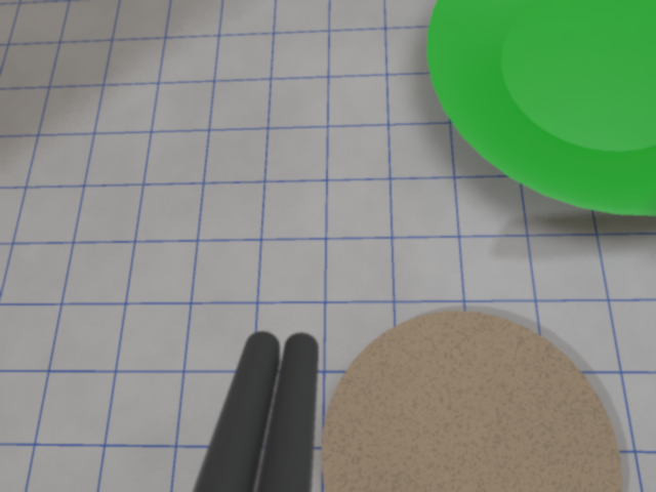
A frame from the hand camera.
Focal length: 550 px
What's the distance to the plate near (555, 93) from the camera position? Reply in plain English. Close to 9.2 in.
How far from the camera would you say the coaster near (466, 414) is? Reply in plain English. Looks like 7.5 in.
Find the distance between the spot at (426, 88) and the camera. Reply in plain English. 9.6 in, roughly.
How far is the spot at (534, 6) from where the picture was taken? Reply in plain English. Looks like 9.9 in.
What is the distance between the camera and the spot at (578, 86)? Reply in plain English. I'd estimate 9.2 in.
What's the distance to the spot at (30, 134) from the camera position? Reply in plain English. It's 9.9 in away.
